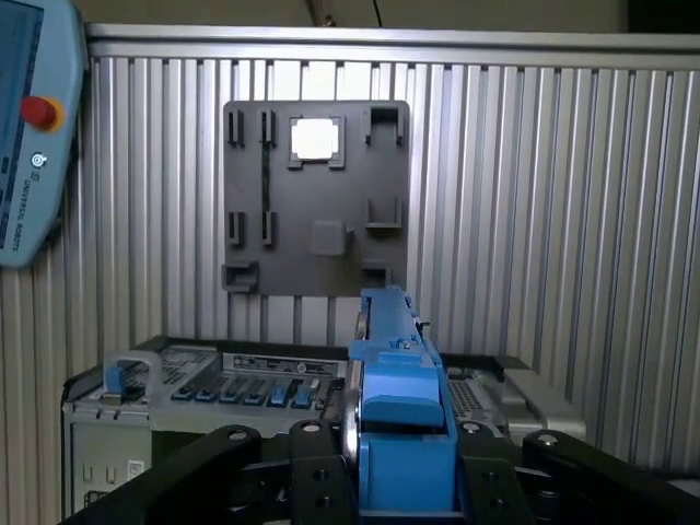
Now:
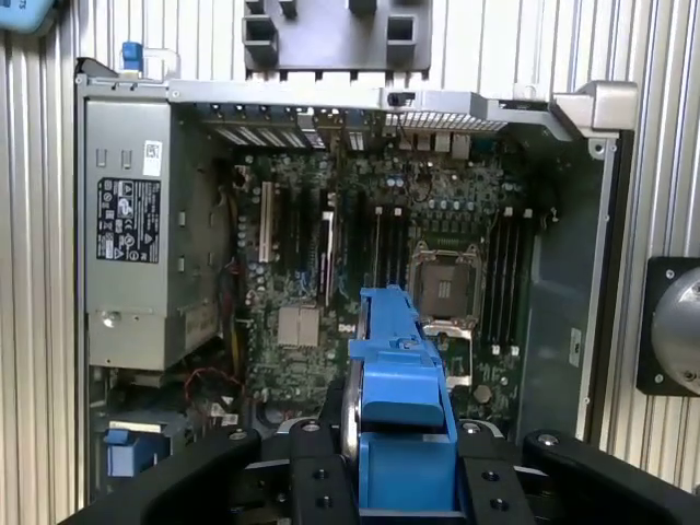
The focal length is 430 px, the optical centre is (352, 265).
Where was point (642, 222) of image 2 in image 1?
[608, 435]
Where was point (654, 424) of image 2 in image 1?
out of view
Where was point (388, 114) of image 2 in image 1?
hidden
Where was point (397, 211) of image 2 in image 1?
hidden
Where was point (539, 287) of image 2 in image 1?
hidden
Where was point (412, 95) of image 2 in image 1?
hidden
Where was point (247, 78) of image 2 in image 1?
[229, 299]
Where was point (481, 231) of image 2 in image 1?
hidden
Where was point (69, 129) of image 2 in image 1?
[60, 343]
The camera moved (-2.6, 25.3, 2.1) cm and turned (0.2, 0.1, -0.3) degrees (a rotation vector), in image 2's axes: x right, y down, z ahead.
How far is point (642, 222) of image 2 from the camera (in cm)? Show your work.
Same point in image 1: (608, 435)
Lens distortion: small
With the camera's turn undone = (608, 435) rotated by (-0.2, -0.1, 0.3) degrees = (606, 438)
Shift in y = 438 - 222 = 216 px
Pixels from centre = 438 - 265 = 173 px
Depth = (focal length * move down - pixels from centre * move ahead) / shift = (430 * 25.3 - 173 * 2.1) / 216 = (10879 - 363.3) / 216 = 10515.7 / 216 = 48.7 cm
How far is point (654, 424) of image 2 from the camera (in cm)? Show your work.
Same point in image 1: out of view, so can't triangulate
Estimated depth ≈ 50.2 cm
